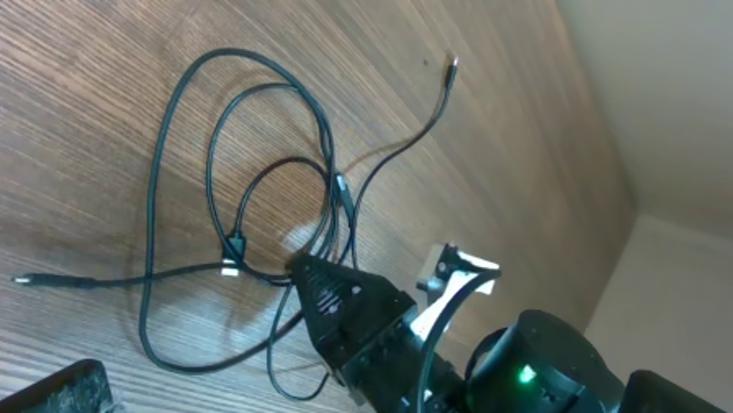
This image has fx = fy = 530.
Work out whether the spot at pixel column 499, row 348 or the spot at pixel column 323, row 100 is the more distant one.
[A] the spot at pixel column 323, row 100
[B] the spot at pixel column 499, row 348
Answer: A
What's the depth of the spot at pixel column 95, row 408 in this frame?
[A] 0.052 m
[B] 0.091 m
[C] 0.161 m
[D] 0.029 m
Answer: B
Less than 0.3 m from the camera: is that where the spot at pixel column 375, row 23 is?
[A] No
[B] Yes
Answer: A
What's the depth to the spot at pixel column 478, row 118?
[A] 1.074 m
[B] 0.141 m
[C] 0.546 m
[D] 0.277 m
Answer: C
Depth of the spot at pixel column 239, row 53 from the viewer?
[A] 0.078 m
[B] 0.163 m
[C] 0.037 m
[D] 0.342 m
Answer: D
